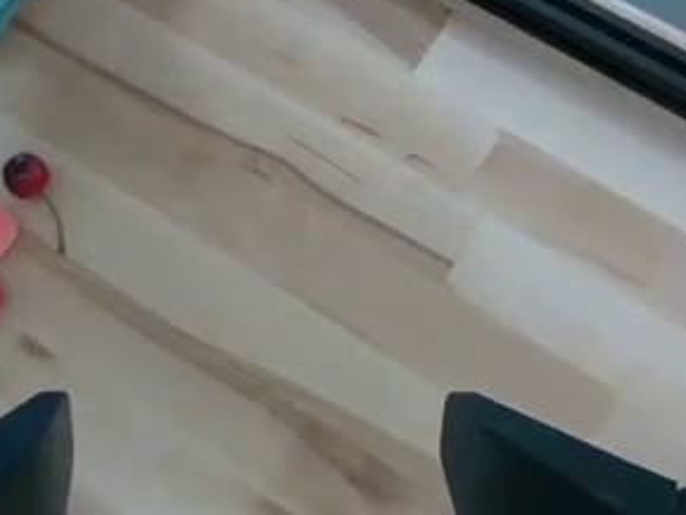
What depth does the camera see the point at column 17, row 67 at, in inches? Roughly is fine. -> 16 in, roughly.
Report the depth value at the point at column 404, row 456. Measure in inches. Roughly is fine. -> About 15 in from the camera.
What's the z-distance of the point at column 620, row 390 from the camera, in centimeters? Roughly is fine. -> That's 39 cm.
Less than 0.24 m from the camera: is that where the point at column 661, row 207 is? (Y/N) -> N.
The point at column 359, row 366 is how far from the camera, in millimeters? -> The camera is 382 mm from the point at column 359, row 366.
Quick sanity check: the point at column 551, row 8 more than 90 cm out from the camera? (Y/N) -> N.
